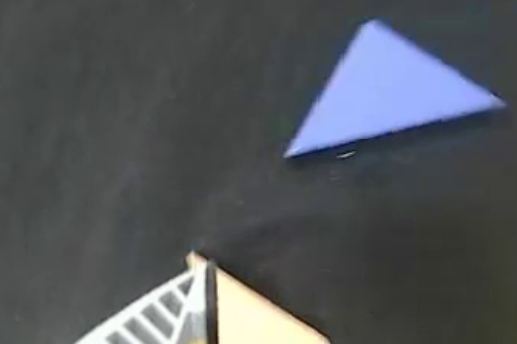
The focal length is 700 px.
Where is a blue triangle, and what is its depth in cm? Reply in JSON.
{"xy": [386, 87], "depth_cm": 21.3}
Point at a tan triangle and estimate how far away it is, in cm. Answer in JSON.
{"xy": [256, 330], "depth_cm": 20.3}
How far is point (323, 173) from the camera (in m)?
0.210
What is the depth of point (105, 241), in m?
0.207
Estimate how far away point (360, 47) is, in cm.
21.4
